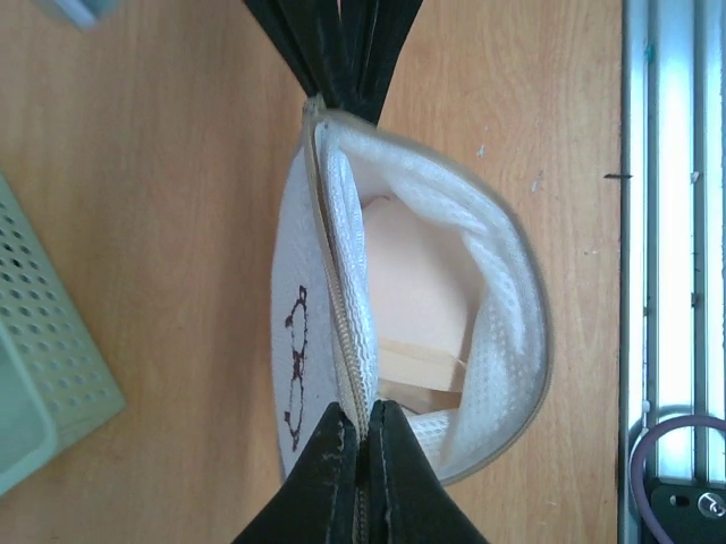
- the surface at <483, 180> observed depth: 32cm.
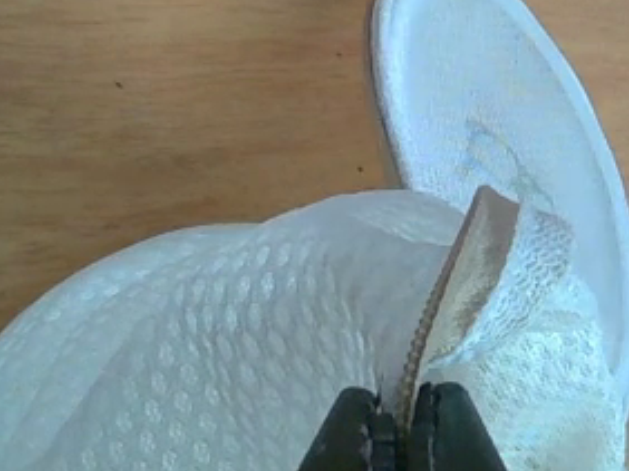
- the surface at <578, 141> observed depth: 32cm.
